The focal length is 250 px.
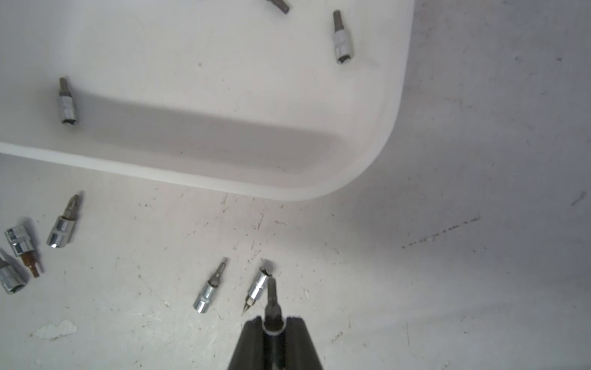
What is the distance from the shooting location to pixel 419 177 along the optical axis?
18.3 centimetres

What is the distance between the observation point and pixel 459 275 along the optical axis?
0.590 feet

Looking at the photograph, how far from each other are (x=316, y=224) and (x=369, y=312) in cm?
6.6

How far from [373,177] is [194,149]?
0.130 m

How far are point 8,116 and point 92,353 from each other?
0.163 meters

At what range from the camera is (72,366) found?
6.71 inches

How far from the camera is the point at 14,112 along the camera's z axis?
0.147 metres

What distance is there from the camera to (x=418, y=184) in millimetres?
183

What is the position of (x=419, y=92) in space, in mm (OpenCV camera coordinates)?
(86, -60, 187)

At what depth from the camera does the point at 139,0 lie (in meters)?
0.184

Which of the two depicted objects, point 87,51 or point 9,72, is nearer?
point 9,72

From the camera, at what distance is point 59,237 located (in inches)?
6.61

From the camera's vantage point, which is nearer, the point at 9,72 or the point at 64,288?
the point at 9,72

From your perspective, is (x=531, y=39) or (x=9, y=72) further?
(x=531, y=39)

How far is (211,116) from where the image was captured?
0.592 ft

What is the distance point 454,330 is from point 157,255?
0.696 ft

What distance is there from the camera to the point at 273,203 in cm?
18.0

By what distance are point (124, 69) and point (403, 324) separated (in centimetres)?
26.5

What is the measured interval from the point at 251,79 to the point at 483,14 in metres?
0.168

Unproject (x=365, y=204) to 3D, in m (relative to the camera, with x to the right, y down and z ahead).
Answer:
(0.047, 0.013, 0.182)

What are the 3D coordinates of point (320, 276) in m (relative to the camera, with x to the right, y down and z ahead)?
(0.016, 0.060, 0.178)
